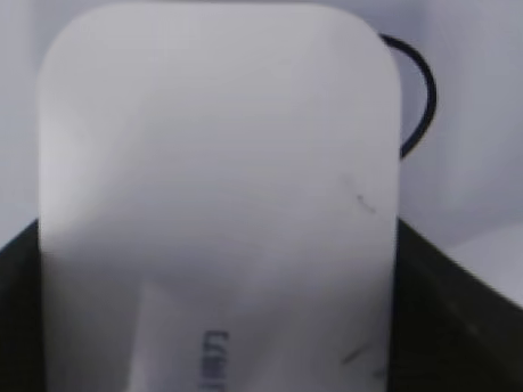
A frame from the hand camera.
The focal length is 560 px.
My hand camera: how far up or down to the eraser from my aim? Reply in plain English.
To line the gripper up with the eraser in its own frame, it must move 0.027 m up.
